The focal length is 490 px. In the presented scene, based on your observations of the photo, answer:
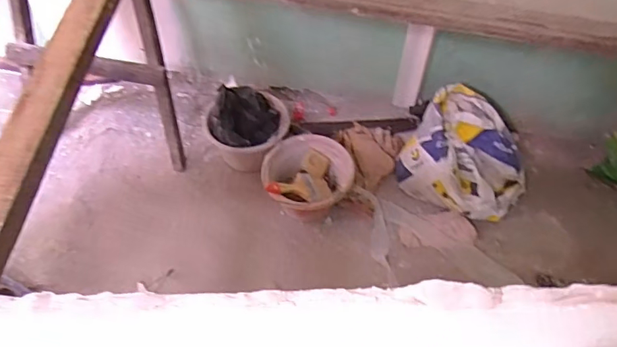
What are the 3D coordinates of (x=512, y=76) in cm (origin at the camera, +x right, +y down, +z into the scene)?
(68.5, -32.4, 163.9)

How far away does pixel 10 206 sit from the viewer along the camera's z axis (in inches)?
20.79

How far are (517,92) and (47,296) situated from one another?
5.370 feet

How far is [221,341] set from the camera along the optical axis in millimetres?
303

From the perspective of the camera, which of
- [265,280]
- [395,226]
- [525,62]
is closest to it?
[265,280]

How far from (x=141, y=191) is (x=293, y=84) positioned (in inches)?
24.60

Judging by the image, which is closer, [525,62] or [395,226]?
[395,226]

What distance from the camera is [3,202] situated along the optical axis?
52.7 centimetres

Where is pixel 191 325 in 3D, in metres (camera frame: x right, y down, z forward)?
(-0.074, 0.096, 0.310)

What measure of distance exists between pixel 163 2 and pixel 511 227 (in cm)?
128.3

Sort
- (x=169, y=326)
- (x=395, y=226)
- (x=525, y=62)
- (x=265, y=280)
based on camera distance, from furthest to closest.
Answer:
(x=525, y=62)
(x=395, y=226)
(x=265, y=280)
(x=169, y=326)

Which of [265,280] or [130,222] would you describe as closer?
[265,280]

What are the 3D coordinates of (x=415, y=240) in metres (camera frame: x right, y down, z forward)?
(0.309, 0.193, 1.408)

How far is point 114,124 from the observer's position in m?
1.666

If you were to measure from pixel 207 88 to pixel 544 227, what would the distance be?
122.1 centimetres

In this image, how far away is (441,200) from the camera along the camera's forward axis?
1430 millimetres

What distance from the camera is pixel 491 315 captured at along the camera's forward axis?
0.307 metres

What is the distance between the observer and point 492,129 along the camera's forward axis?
4.387 ft

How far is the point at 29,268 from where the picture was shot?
52.40 inches

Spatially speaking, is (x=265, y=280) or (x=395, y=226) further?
(x=395, y=226)

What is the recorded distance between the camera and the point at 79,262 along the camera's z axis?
1.364 metres

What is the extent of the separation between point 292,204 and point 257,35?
589 mm

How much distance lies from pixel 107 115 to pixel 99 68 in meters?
0.435
